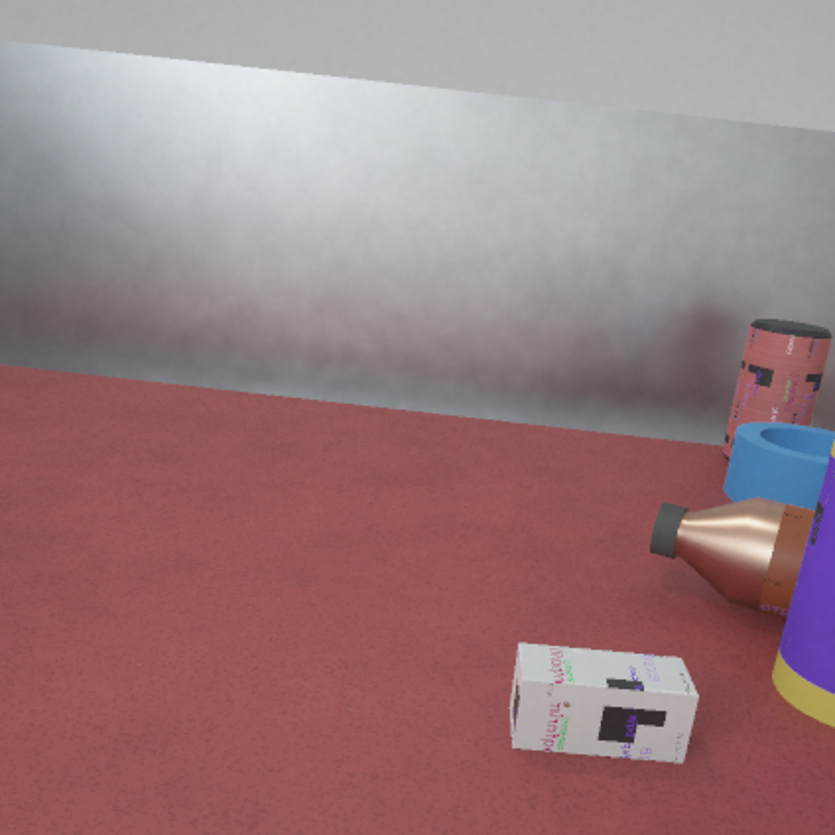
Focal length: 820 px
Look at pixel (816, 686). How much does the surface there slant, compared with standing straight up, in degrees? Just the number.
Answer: 1
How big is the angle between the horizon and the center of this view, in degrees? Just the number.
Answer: 15
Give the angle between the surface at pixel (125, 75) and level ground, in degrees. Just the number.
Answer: 90
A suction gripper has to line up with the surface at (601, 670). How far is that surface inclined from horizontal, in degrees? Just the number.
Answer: 0
